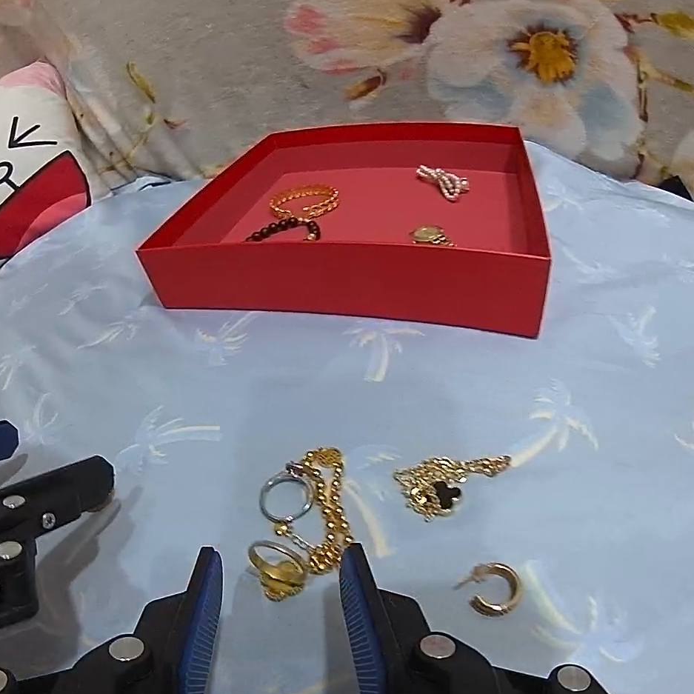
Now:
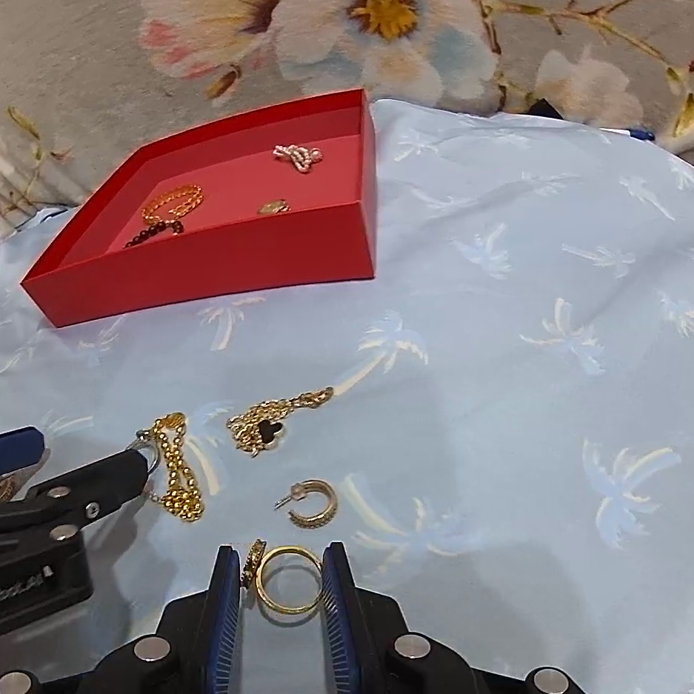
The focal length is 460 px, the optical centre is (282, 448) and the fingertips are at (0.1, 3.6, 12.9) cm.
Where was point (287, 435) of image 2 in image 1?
[463, 503]
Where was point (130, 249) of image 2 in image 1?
[262, 242]
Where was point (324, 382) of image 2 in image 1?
[500, 449]
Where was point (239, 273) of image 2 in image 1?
[390, 298]
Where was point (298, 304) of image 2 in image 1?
[456, 349]
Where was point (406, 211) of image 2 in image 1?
[559, 269]
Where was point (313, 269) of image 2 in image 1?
[476, 314]
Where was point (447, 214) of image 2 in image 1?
[597, 282]
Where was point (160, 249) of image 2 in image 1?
[299, 251]
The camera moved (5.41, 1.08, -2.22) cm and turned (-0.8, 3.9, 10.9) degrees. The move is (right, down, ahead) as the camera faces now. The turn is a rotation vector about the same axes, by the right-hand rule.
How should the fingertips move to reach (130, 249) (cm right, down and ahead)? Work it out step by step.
Match in image 1: (262, 242)
Lens distortion: too large to triangulate
Depth ≈ 24.2 cm
Right of the camera ≈ -8.9 cm
Down from the camera ≈ -11.7 cm
Offset = (right, down, depth) - fingertips = (-8.9, -11.7, 24.2) - (0.1, 3.6, 12.9) = (-9.0, -15.3, 11.3) cm
Between the fingers? no
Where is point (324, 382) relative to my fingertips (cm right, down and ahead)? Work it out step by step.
Match in image 1: (500, 449)
Lens distortion: too large to triangulate
Depth ≈ 19.6 cm
Right of the camera = (x - centre x) × depth / focal length = (324 - 282) × 19.6 / 460 = 1.8 cm
Down from the camera = (y - centre y) × depth / focal length = (382 - 448) × 19.6 / 460 = -2.8 cm
Offset = (right, down, depth) - fingertips = (1.8, -2.8, 19.6) - (0.1, 3.6, 12.9) = (1.7, -6.4, 6.7) cm
Between the fingers? no
